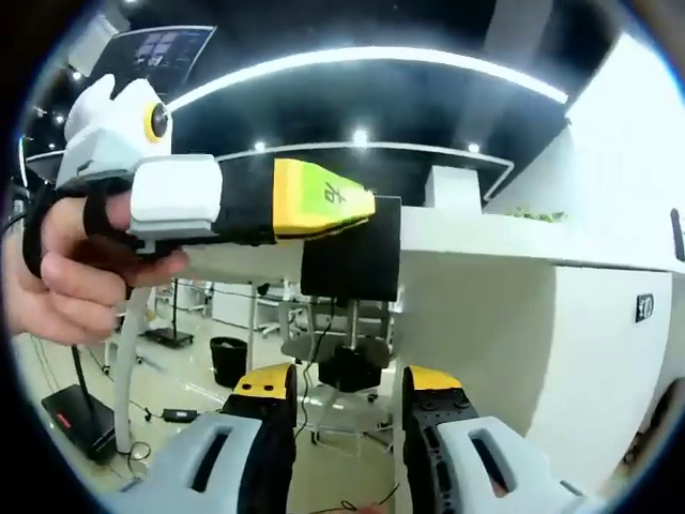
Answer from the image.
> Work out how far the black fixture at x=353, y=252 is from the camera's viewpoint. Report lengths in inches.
I'd estimate 4.3 in.
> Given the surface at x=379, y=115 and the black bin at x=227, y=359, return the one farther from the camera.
the surface at x=379, y=115
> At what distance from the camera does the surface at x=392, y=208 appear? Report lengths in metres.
It's roughly 0.110 m from the lens.
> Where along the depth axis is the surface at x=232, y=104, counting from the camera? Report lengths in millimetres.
The surface at x=232, y=104 sits about 2186 mm away.
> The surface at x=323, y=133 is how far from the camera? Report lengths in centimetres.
Somewhere near 297.3 cm.
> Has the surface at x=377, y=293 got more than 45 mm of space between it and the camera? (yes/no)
yes
